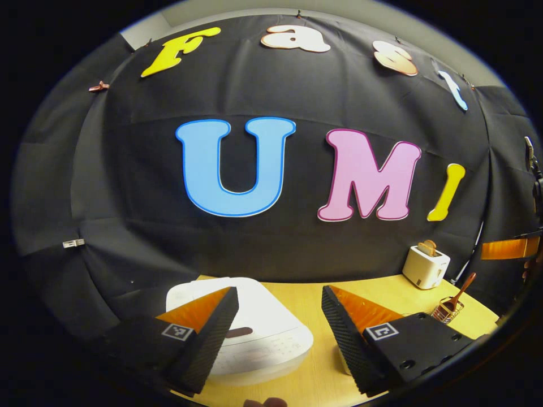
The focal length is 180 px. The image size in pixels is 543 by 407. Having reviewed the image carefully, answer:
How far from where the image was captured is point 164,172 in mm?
480

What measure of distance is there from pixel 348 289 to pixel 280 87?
2.752ft

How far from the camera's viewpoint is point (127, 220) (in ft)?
1.74

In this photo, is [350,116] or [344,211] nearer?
[350,116]

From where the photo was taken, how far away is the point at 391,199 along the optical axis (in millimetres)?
505

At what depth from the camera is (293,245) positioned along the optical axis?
1.872 feet

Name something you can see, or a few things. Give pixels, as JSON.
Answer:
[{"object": "wooden spoon", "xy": [462, 288]}, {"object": "chopstick holder", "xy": [447, 311]}, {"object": "white rice cooker", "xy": [263, 330]}]

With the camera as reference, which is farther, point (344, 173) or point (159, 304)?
point (159, 304)

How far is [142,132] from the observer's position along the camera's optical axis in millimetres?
433

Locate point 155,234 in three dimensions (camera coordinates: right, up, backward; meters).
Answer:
(-0.421, -0.123, -0.553)

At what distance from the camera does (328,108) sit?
16.74 inches

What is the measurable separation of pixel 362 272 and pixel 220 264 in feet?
1.84

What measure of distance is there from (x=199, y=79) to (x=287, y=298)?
2.902 feet

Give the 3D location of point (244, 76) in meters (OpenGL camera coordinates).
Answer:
(-0.083, 0.418, -0.397)

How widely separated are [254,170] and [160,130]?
1.102ft

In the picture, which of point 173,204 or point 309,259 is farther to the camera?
point 309,259

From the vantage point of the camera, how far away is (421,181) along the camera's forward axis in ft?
1.56

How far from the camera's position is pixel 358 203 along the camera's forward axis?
20.14 inches
